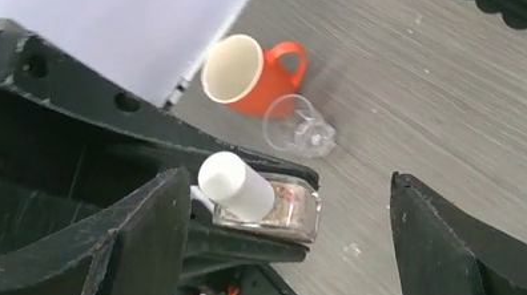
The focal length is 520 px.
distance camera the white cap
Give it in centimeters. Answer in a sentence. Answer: In camera coordinates, the white cap has a depth of 16.0 cm.
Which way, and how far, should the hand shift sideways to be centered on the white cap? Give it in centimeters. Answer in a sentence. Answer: Laterally, the white cap lies away from the gripper tips by 1.8 cm to the left.
